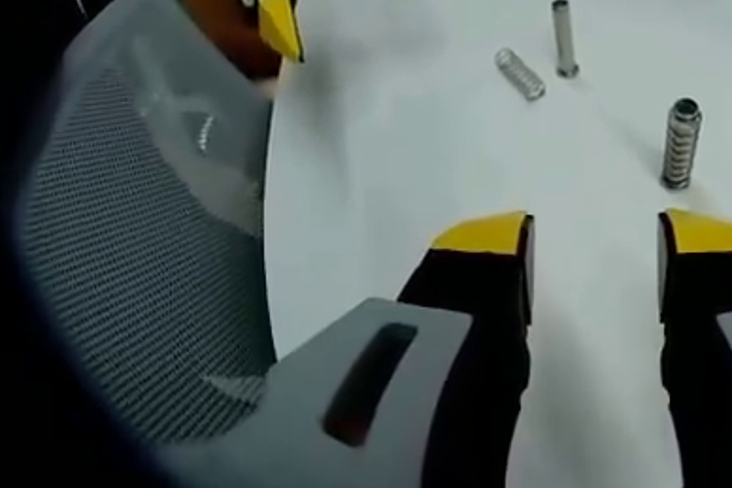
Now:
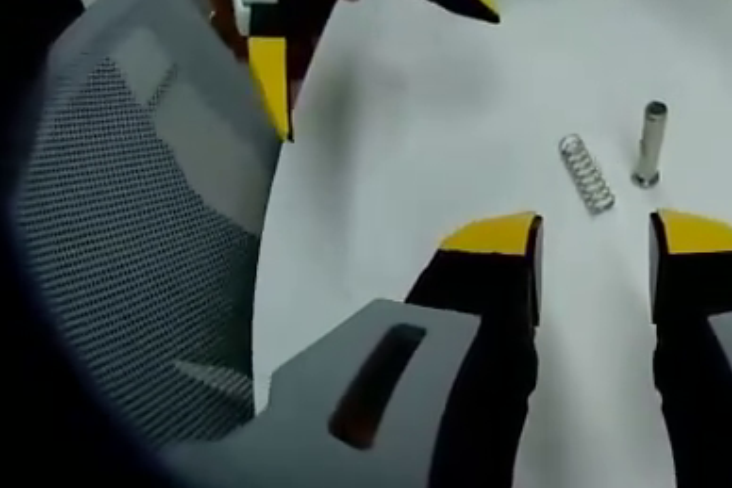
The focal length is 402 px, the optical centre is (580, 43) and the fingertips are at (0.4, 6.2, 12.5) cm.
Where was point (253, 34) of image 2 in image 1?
out of view
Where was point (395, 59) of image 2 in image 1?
[355, 35]
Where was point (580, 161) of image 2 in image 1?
[516, 69]
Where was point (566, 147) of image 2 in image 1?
[502, 60]
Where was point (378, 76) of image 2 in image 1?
[344, 50]
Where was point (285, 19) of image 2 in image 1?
out of view
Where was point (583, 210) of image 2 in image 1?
[522, 99]
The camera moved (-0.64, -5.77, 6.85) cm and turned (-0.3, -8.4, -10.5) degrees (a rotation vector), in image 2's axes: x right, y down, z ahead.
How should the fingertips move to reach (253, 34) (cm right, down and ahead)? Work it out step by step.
Same point in image 1: out of view, so can't triangulate
Depth by eye ≈ 14.1 cm
Right of the camera ≈ -15.3 cm
Down from the camera ≈ -0.4 cm
From the fingertips = (right, down, depth) - fingertips = (-15.3, -0.4, 14.1) - (0.4, 6.2, 12.5) = (-15.7, -6.6, 1.6) cm
Between the fingers? no
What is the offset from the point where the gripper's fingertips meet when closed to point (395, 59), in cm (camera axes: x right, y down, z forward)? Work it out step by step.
Same point in image 1: (355, 35)
Lens distortion: too large to triangulate
Depth by eye ≈ 32.8 cm
Right of the camera ≈ -16.4 cm
Down from the camera ≈ 1.4 cm
From the fingertips = (right, down, depth) - fingertips = (-16.4, 1.4, 32.8) - (0.4, 6.2, 12.5) = (-16.8, -4.8, 20.3) cm
Between the fingers? no
